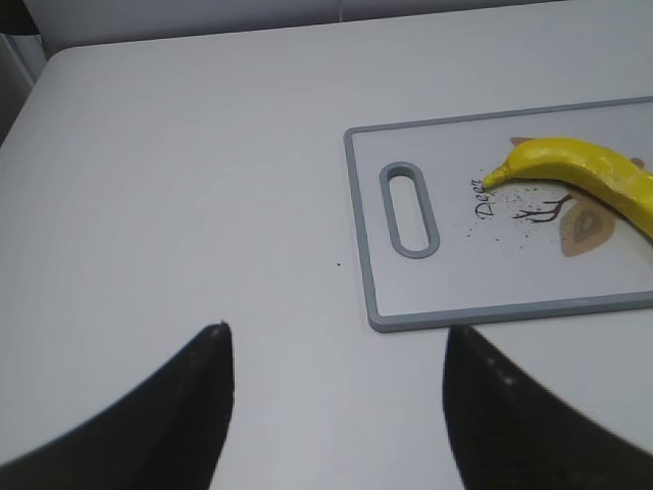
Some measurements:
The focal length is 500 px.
(1) Turned upside down, would this picture show the banana near (582, 163) on the gripper's right?
Solution: no
(2) Should someone behind the camera, looking the same way, grab the banana near (582, 163) with their left or right hand if they want to reach across their body?
Solution: left
